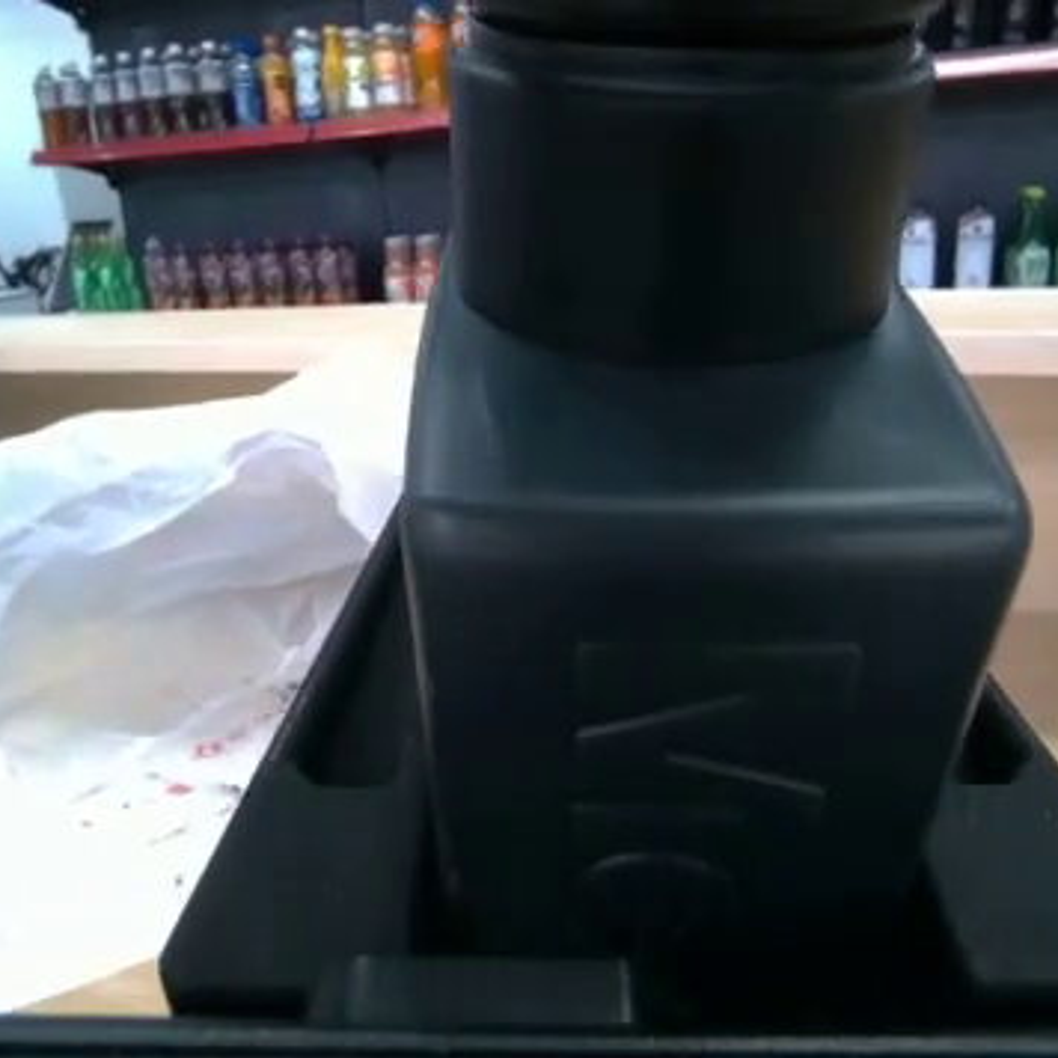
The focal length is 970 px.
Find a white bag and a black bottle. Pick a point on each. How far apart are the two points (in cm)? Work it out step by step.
White bag: at (114, 569), depth ≈ 54.3 cm
Black bottle: at (714, 506), depth ≈ 5.6 cm
Offset in the image plane ≈ 25.8 cm
Depth offset = 54.3 - 5.6 = 48.7 cm
Straight-line distance = √(offset in the image plane² + depth offset²) = √(25.8² + 48.7²) = 55.1 cm
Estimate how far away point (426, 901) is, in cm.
7.3
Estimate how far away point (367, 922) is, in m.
0.07
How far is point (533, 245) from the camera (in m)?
0.06
